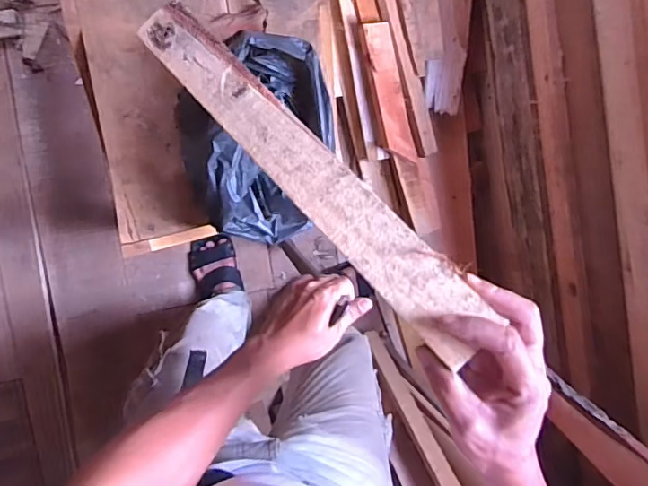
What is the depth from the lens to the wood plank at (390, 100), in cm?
119.9
